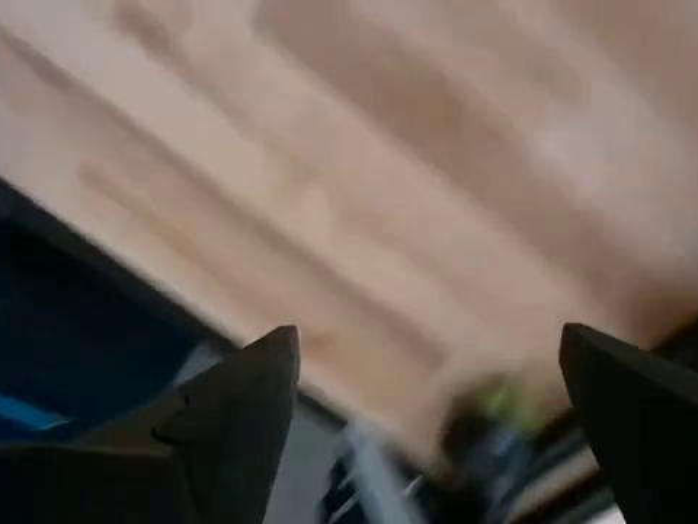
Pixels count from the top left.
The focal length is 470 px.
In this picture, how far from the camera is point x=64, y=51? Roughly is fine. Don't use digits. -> Two hundred ninety millimetres
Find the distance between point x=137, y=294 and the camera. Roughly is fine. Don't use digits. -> Three hundred fifty-five millimetres
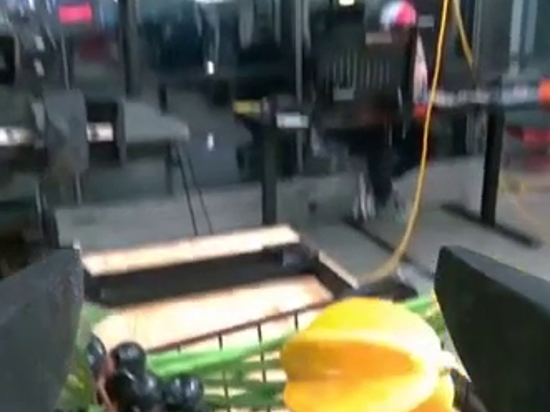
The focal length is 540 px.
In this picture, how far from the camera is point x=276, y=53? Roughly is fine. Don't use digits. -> Three thousand six hundred twenty-nine millimetres
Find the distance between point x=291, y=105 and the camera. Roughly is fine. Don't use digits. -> Two thousand five hundred twenty-one millimetres
